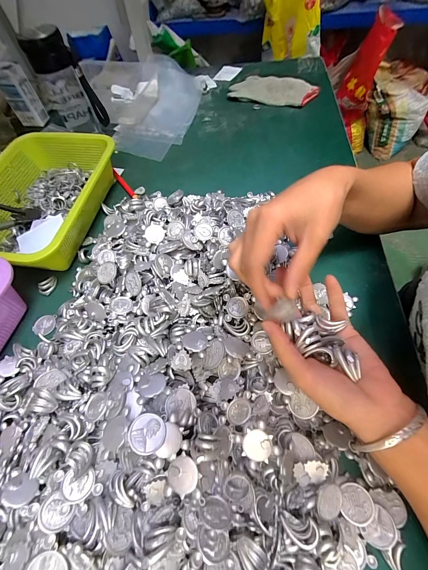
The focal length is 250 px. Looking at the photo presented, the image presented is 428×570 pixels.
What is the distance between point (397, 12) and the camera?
1.274m

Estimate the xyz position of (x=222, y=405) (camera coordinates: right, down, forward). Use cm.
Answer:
(0.7, 11.1, 23.3)

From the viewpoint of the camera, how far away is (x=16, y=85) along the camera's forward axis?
1.804 ft

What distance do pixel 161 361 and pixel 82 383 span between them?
0.085 m

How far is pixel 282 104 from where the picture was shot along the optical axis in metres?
0.570

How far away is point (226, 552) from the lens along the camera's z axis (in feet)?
0.597

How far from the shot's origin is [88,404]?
23.6 cm

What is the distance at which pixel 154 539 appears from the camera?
0.621 feet

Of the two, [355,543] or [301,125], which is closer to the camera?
[355,543]

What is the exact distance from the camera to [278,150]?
510mm

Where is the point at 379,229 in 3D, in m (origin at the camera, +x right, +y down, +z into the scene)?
(0.218, -0.073, 0.334)

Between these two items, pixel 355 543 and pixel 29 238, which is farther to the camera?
pixel 29 238

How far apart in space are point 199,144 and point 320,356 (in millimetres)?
481

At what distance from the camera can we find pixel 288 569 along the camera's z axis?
0.207 m

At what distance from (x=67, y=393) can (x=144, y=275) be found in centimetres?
14.2

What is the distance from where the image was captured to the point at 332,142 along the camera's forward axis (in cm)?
49.7

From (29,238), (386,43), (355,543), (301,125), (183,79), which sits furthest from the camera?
(386,43)

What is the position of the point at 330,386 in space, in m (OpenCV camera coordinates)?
(0.089, 0.077, 0.194)

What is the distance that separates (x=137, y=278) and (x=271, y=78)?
1.995 feet

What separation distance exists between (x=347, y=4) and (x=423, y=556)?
6.702 feet

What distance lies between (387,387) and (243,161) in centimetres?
45.2

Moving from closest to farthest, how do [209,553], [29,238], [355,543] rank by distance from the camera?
[209,553] < [355,543] < [29,238]
